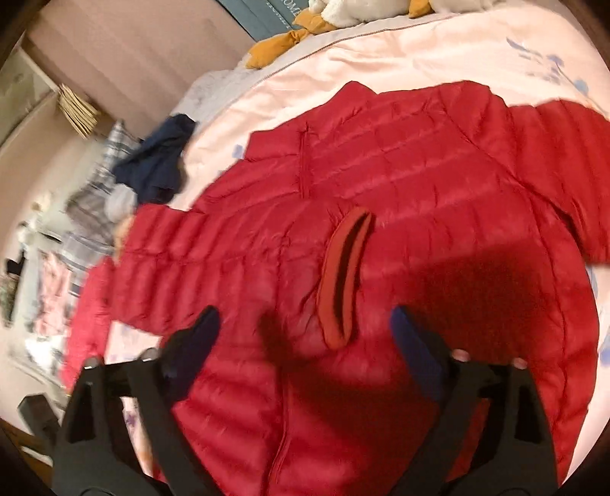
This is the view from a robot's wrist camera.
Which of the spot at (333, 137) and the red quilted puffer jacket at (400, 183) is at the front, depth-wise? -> the red quilted puffer jacket at (400, 183)
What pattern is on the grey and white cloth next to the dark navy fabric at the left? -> It has a plaid pattern of crossing lines.
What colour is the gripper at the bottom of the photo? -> The gripper is mostly black.
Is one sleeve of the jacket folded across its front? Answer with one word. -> Yes
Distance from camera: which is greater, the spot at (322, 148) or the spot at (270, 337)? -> the spot at (322, 148)
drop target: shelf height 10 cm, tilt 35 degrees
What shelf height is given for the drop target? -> 10 cm
